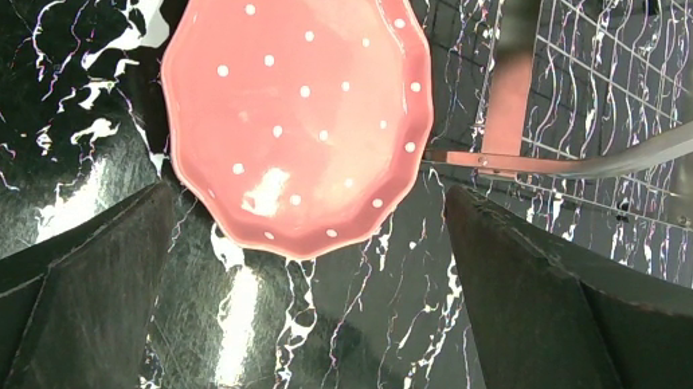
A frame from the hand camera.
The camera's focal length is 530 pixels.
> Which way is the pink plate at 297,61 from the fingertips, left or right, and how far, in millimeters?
12 left
